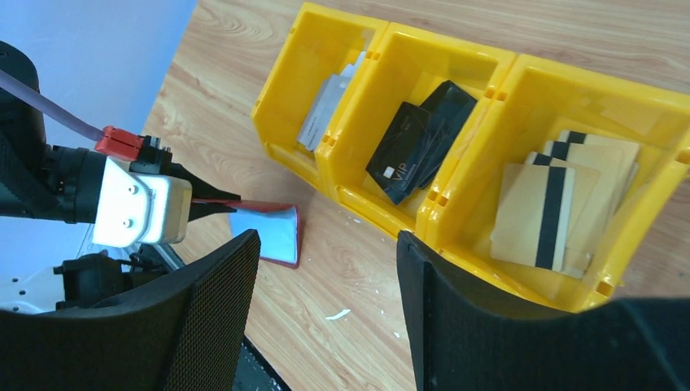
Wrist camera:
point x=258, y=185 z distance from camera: 0.488 meters
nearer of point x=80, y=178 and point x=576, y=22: Point x=80, y=178
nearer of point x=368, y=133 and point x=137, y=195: Point x=137, y=195
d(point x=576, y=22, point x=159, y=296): 0.381 meters
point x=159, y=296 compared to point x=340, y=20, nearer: Point x=159, y=296
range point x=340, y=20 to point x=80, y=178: 0.268 meters
